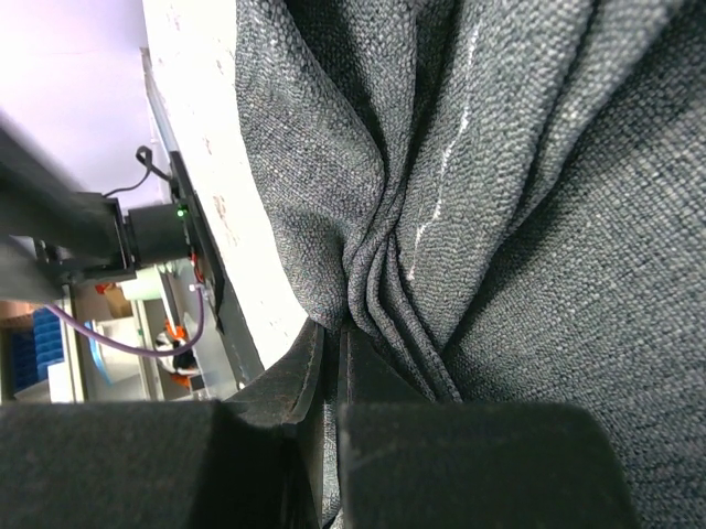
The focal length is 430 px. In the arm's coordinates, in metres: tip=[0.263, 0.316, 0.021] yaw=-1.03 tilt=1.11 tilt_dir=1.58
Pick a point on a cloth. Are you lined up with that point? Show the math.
Cloth: at (479, 171)
Spot straight below the gripper: (367, 315)
Gap right in the picture ≈ 0.061 m
Gap up in the picture ≈ 0.061 m
Picture right, in the arm's axes = (cos(yaw), sin(yaw)) = (cos(-1.03), sin(-1.03)) = (0.515, -0.857)
Picture up, in the arm's axes = (-sin(yaw), cos(yaw)) = (0.857, 0.515)
Move = gap right × picture right + gap up × picture up = 0.061 × (0.515, -0.857) + 0.061 × (0.857, 0.515) = (0.084, -0.021) m
Target = tip + move = (0.263, 0.316) + (0.084, -0.021) = (0.347, 0.295) m
Length of the move = √(0.084² + (-0.021)²) = 0.087 m
Lined up (within 0.02 m)? 0.087 ≥ 0.02, so no
